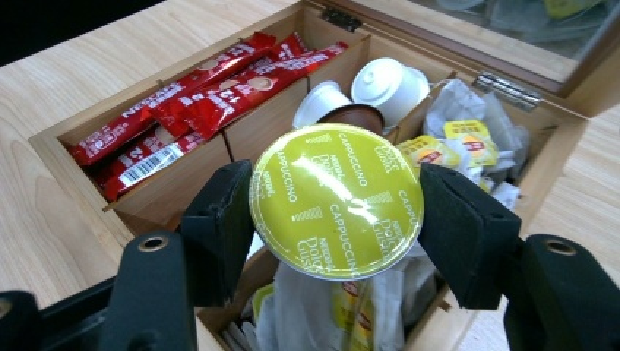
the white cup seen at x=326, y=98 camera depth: 21.5 cm
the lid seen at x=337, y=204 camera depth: 8.2 cm
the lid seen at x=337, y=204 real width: 4.6 cm
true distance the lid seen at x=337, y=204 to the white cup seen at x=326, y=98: 14.5 cm
